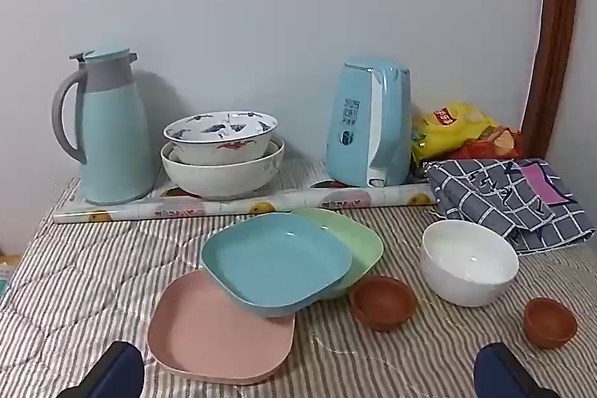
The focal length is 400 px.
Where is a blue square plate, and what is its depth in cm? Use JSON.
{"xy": [275, 263], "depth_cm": 43.8}
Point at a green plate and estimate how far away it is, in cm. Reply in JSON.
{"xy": [361, 239], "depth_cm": 50.7}
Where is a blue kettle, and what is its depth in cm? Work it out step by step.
Location: (368, 138)
Edges: (367, 186), (371, 58)
Apparent span = sqrt((371 - 367)^2 + (186 - 58)^2) = 128 px
Real span ≈ 20.2 cm
Distance = focal length * real span / apparent span = 400 * 20.2 / 128 = 63.1 cm
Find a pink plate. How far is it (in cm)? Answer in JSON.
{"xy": [204, 335], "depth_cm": 38.5}
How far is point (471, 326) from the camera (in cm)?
41.2
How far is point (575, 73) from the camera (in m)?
0.653
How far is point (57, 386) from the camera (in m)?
0.312
